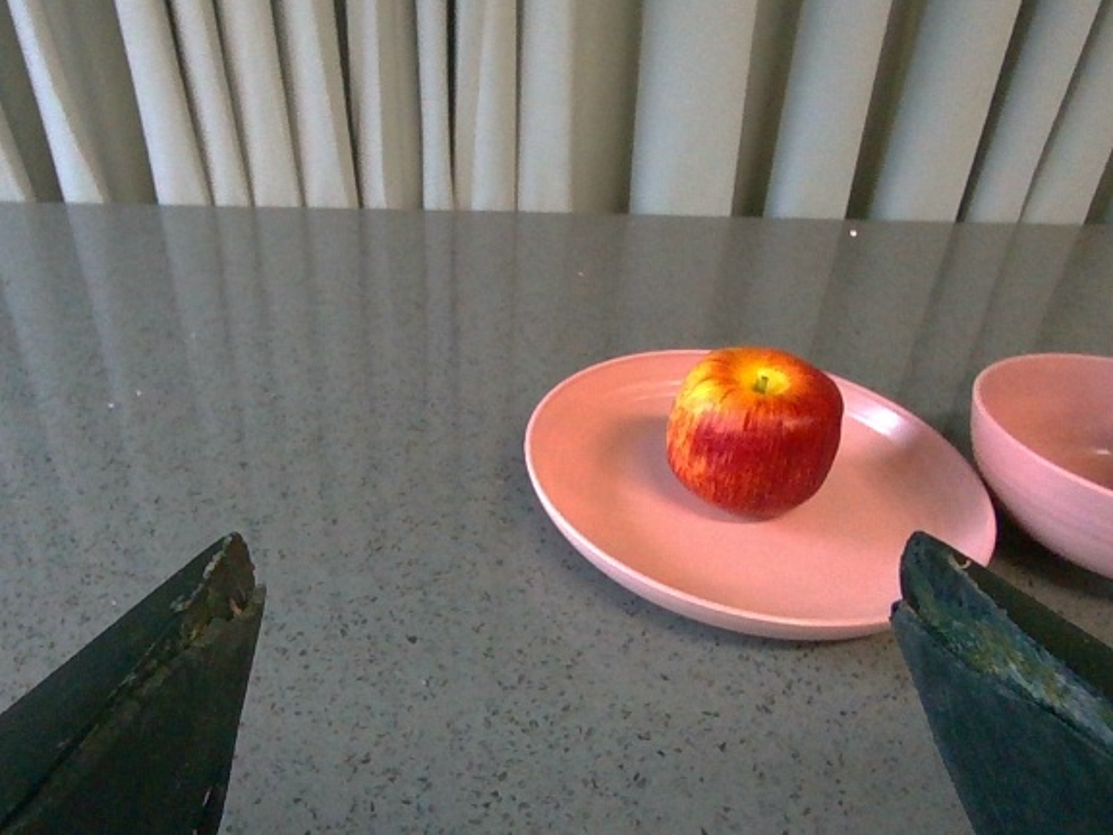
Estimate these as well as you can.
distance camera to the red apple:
11.8 inches.
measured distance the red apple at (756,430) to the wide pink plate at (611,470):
3.2 inches.
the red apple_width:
2.6 inches.
